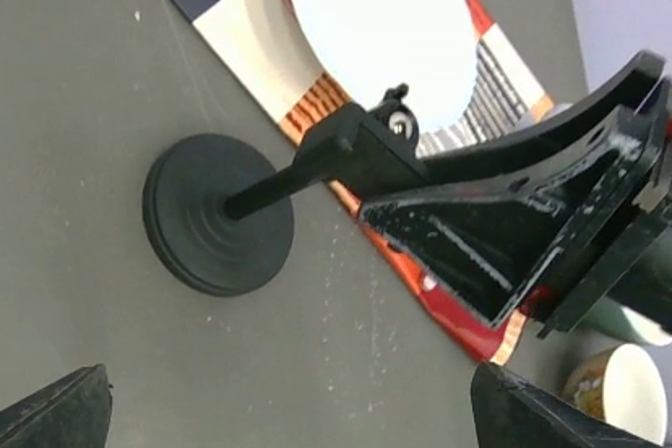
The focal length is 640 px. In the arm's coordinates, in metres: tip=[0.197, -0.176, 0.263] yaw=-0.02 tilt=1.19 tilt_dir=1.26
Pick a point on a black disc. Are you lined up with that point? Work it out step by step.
Black disc: at (223, 257)
Going straight down, the gripper lands at: (27, 417)
Error right in the picture ~ 0.110 m
Error up in the picture ~ 0.107 m
Picture right, in the arm's axes = (cos(yaw), sin(yaw)) = (cos(-0.02), sin(-0.02)) = (1.000, -0.020)
Picture up, in the arm's axes = (-sin(yaw), cos(yaw)) = (0.020, 1.000)
Move = error right * picture right + error up * picture up = 0.110 * (1.000, -0.020) + 0.107 * (0.020, 1.000) = (0.112, 0.105) m
Target = tip + move = (0.197, -0.176) + (0.112, 0.105) = (0.309, -0.071) m
Length of the move = sqrt(0.112**2 + 0.105**2) = 0.154 m
Lined up (within 0.02 m)? 0.154 >= 0.02, so no
